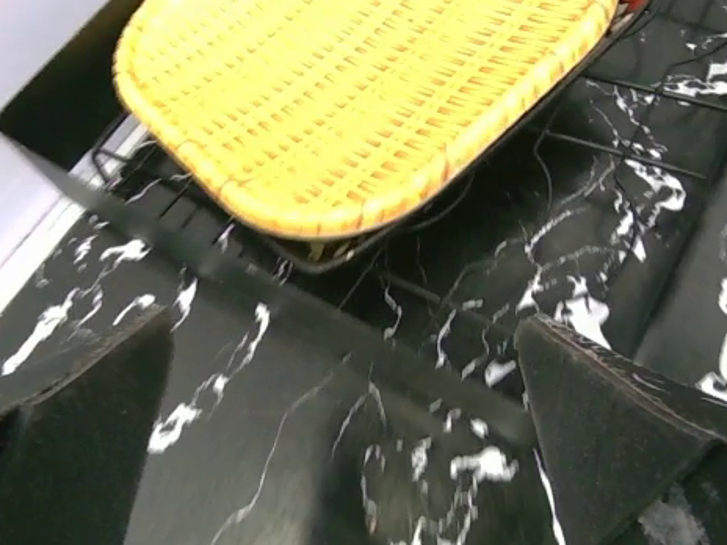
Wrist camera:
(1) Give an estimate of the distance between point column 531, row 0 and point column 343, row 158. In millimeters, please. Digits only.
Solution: 104
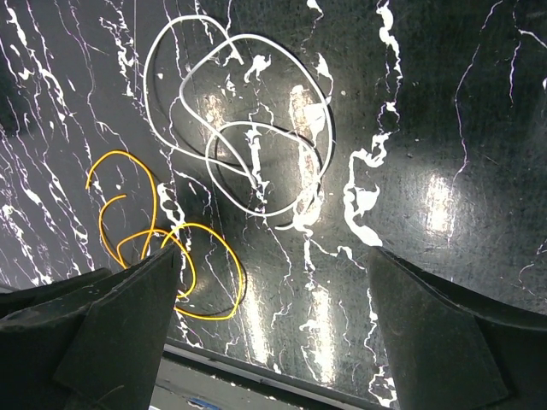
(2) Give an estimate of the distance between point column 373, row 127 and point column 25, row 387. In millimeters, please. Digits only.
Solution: 188
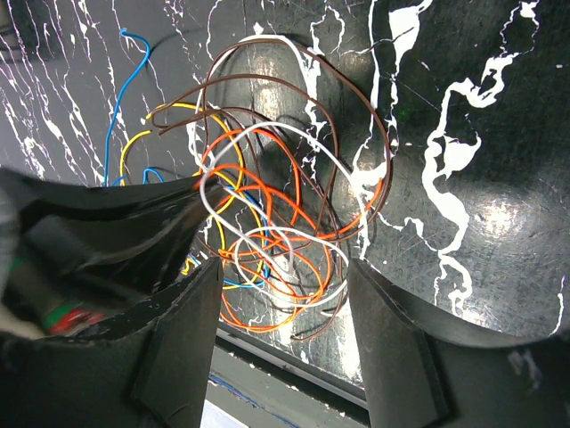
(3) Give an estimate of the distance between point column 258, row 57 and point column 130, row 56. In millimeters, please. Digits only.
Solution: 118
